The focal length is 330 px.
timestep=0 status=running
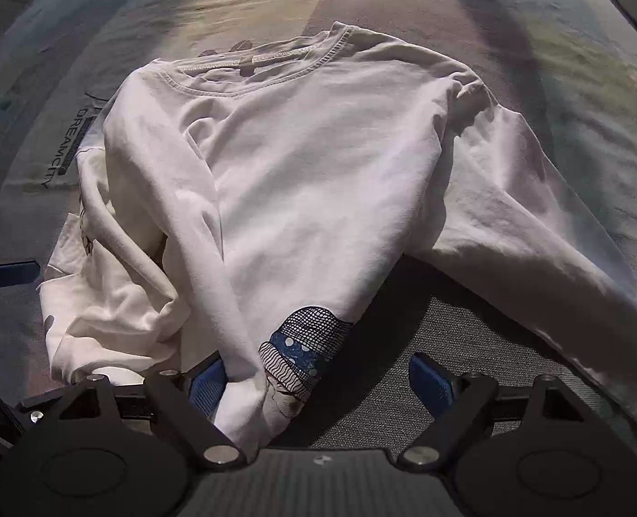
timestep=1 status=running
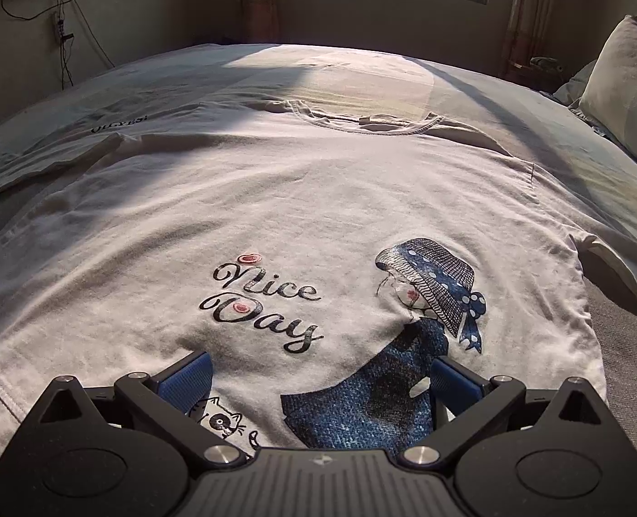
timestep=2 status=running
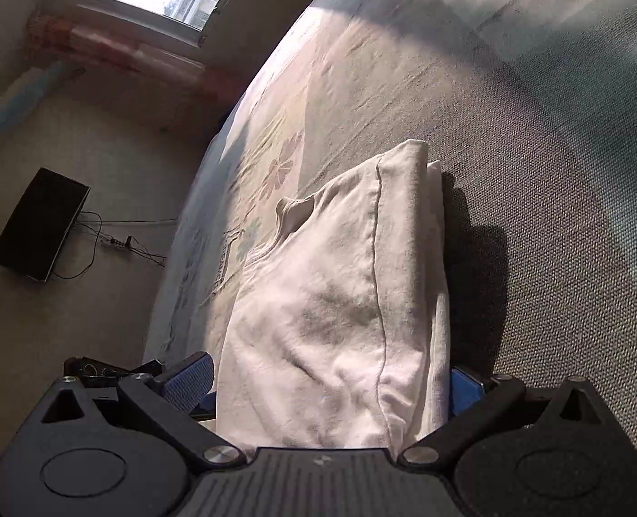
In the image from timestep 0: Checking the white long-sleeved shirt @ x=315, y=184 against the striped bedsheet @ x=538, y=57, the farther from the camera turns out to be the striped bedsheet.
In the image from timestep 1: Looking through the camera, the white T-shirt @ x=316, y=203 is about 25.7 cm away.
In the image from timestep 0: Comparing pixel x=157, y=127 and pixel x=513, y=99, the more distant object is pixel x=513, y=99.
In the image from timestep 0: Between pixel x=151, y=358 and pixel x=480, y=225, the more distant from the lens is pixel x=480, y=225.
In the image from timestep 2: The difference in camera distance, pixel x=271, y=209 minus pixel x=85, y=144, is -169.0 cm.
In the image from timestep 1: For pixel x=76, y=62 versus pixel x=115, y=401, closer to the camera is pixel x=115, y=401.
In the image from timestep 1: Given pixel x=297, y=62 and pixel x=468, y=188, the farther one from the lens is pixel x=297, y=62.
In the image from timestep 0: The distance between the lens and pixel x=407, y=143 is 21.0 cm.
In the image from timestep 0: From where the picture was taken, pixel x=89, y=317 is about 14.0 cm away.
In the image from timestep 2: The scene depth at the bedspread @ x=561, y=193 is 11.6 cm.
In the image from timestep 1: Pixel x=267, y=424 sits 12.8 cm from the camera.
